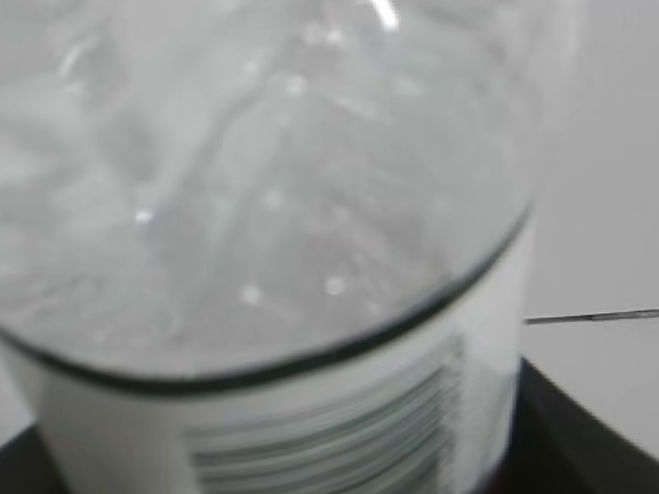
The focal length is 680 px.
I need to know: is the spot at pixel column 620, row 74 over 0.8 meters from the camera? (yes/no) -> no
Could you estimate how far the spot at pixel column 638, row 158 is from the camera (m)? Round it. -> The depth is 0.37 meters.
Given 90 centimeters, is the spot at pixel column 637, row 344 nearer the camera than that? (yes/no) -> yes
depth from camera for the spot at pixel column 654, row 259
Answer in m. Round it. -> Maybe 0.38 meters.
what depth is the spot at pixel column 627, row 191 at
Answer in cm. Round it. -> Depth: 37 centimeters.
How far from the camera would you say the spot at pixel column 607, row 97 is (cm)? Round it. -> Estimated at 36 centimeters.
